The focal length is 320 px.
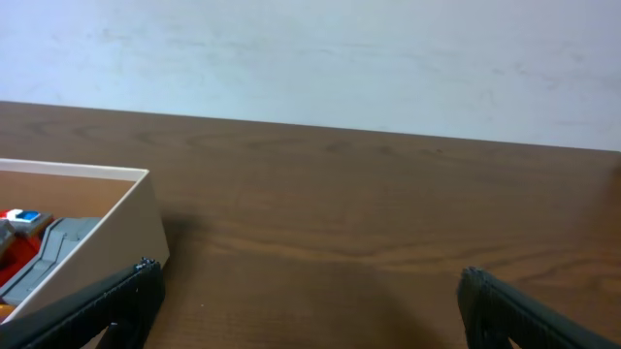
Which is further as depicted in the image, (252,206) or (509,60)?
(509,60)

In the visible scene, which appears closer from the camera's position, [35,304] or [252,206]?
[35,304]

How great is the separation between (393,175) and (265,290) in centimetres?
27.0

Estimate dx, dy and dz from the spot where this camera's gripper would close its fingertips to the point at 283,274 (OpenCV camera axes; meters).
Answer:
(-0.023, 0.064, 0.211)

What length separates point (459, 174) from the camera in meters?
0.487

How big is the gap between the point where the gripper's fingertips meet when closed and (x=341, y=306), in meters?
0.204

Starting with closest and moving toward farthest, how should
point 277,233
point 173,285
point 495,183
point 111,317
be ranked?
point 111,317 → point 173,285 → point 277,233 → point 495,183

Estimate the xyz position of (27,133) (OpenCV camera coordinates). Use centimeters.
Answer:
(-47.4, -6.7, 52.8)

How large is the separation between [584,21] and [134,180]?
0.668m

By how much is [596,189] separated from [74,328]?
63.3 cm

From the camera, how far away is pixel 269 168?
18.66 inches

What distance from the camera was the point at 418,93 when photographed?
1.860 ft

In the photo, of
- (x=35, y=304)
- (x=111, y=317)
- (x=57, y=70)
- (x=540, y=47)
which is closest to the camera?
(x=111, y=317)

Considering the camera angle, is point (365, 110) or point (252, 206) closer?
point (252, 206)

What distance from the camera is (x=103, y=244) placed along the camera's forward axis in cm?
20.8

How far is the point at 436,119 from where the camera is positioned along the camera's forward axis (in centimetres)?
58.9

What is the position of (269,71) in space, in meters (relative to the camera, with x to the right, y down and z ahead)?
(-0.069, -0.184, 0.569)

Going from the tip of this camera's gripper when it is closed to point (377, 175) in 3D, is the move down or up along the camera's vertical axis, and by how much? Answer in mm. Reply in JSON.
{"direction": "up", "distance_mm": 30}

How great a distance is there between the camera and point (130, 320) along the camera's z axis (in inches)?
3.26

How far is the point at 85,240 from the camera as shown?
0.629 feet

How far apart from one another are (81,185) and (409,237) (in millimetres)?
331

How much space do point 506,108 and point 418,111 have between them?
15.4 cm

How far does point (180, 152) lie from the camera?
500 millimetres

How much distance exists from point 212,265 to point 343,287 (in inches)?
5.14

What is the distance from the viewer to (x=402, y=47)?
0.530 meters

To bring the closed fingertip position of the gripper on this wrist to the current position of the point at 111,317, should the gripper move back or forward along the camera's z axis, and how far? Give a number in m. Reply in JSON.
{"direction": "back", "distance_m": 0.022}

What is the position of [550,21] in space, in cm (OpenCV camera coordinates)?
(38.4, -23.9, 49.3)
